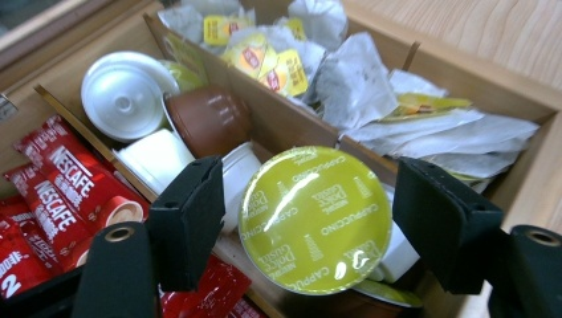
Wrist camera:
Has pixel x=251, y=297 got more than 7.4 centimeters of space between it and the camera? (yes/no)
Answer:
Yes.
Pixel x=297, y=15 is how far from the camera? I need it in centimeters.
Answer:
It's roughly 17.2 centimeters from the lens.
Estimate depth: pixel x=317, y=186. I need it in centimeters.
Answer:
That's 8.9 centimeters.
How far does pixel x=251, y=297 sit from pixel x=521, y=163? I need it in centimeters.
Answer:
That's roughly 12.3 centimeters.
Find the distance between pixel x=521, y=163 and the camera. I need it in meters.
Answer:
I'd say 0.121 meters.
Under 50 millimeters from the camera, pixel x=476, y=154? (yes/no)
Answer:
No.
